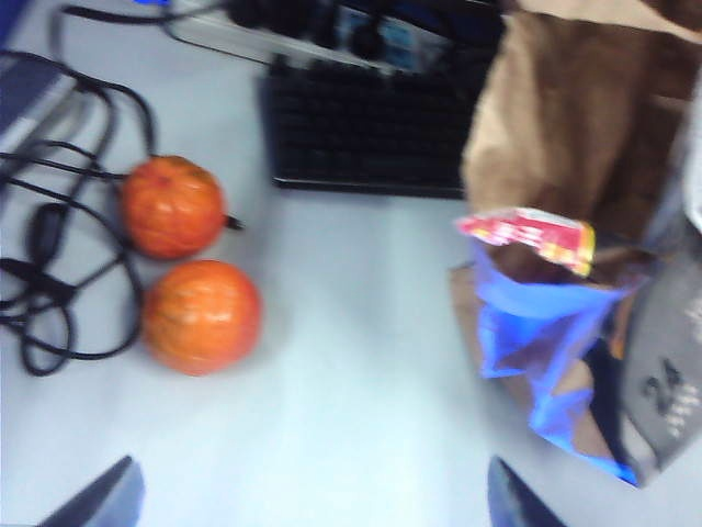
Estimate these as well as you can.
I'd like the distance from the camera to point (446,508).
36.3 cm.

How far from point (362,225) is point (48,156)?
26.5 cm.

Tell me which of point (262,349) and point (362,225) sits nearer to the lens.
Point (262,349).

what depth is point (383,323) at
42.5 cm.

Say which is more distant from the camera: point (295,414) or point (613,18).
Point (295,414).

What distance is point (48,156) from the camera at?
39.9 cm.

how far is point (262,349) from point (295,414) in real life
5.5 cm.

